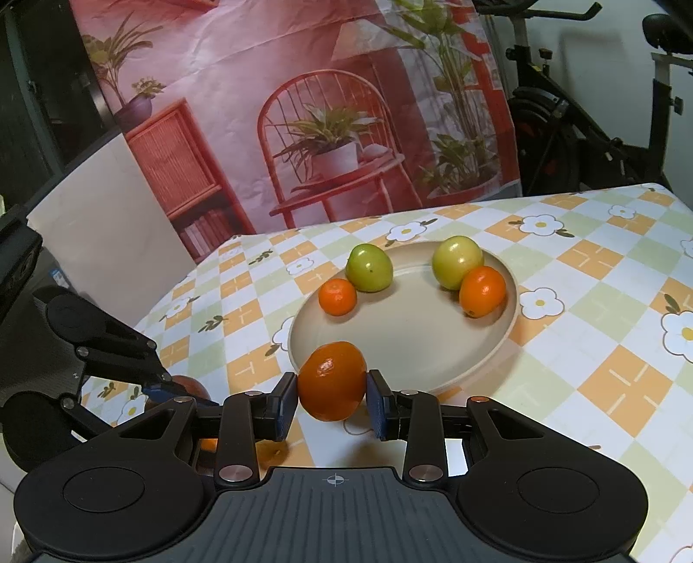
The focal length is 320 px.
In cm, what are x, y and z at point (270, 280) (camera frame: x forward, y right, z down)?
(45.6, -8.8, -3.1)

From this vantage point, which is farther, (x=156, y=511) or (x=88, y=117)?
(x=88, y=117)

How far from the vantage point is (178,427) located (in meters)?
0.074

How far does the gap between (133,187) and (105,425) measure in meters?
1.184

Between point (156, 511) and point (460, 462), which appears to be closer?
point (156, 511)

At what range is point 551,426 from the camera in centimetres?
14.8

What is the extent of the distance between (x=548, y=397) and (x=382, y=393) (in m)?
0.130

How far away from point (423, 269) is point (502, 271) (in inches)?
3.62

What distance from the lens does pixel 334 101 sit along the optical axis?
2.668 feet

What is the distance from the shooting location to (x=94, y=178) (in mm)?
941

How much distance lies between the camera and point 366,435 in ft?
0.665

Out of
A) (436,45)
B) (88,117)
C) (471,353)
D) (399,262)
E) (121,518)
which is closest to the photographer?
(121,518)

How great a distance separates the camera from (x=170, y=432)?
0.070 meters

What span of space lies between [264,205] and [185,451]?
3.009 feet

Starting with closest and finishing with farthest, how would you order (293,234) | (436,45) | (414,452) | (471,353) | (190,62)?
(414,452) < (471,353) < (293,234) < (190,62) < (436,45)

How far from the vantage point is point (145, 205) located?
3.451 feet

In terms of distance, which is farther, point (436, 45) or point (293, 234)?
point (436, 45)

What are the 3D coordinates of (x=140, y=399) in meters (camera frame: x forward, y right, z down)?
(0.338, -0.237, 0.120)

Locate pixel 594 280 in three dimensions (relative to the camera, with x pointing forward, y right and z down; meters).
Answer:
(0.213, 0.230, -0.019)

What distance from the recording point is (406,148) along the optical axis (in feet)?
3.071

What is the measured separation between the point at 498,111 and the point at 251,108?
2.832 ft

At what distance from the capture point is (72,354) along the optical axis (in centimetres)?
15.4

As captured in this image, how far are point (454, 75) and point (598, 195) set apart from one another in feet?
2.676
